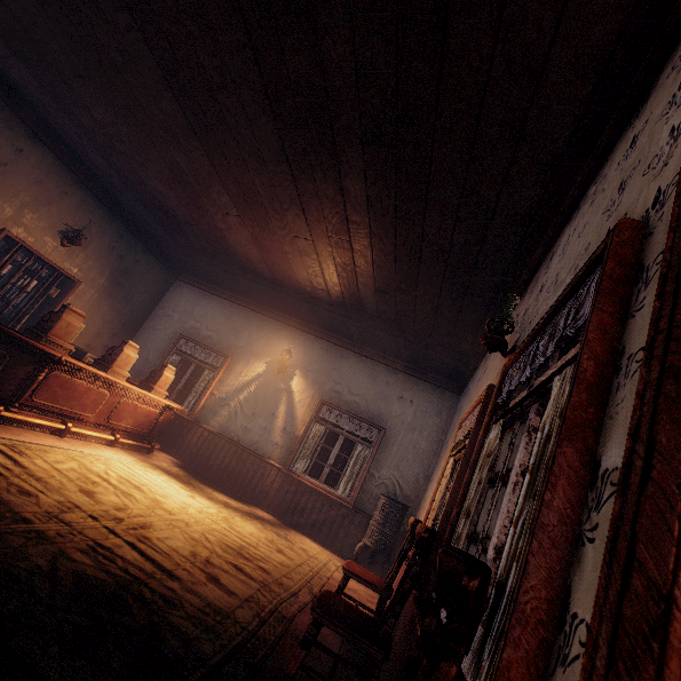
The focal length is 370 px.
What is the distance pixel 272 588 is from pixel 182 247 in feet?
22.9

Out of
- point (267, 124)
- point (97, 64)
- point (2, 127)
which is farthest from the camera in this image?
point (2, 127)

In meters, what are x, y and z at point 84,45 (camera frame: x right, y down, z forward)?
(-2.78, -3.21, 3.96)

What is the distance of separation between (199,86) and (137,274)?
245 inches

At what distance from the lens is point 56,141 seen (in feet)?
20.5

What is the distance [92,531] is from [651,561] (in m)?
3.57

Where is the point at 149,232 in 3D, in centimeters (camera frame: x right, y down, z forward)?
(-431, -245, 830)

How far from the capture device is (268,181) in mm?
4579

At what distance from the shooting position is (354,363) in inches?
328

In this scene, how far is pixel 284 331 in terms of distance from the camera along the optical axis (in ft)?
29.2

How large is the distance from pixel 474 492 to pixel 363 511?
5575 mm

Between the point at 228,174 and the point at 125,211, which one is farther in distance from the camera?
the point at 125,211

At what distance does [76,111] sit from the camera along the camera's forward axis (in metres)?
5.22

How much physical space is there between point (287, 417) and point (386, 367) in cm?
242

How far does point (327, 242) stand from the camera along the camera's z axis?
5185 millimetres

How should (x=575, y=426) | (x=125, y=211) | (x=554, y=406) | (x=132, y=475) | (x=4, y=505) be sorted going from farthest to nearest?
(x=125, y=211), (x=132, y=475), (x=4, y=505), (x=554, y=406), (x=575, y=426)

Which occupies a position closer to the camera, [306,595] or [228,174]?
[306,595]

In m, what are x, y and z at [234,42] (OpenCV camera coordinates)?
(-0.90, -2.54, 3.09)

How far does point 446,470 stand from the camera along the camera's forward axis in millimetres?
4030

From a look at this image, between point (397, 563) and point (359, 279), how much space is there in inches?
149

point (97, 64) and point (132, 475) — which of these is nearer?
point (97, 64)

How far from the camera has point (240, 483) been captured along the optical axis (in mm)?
7584

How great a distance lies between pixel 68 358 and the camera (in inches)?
189
